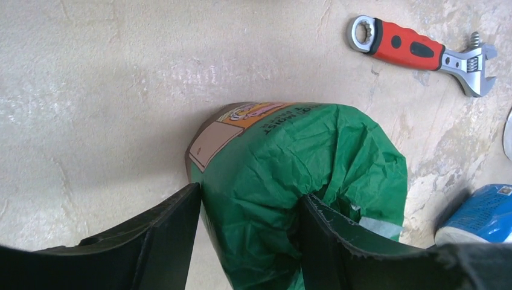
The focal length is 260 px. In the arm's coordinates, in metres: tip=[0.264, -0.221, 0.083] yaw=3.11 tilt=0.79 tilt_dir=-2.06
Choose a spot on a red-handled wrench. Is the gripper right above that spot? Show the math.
Red-handled wrench: at (393, 43)
Going straight down, the gripper lands at: (246, 189)
Error right in the image ≈ 0.181 m
Error up in the image ≈ 0.109 m
Image right, in the arm's axes = (cos(yaw), sin(yaw)) = (cos(3.11), sin(3.11)) = (-1.000, 0.032)
Image up, in the arm's axes = (-sin(yaw), cos(yaw)) = (-0.032, -1.000)
Move = error right · image right + error up · image up = 0.181 · (-1.000, 0.032) + 0.109 · (-0.032, -1.000) = (-0.184, -0.103) m
New position = tip + move = (0.264, -0.221) + (-0.184, -0.103) = (0.080, -0.324) m
Length of the move = √((-0.184)² + (-0.103)²) = 0.211 m
Lined up (within 0.02 m)? 0.211 ≥ 0.02, so no
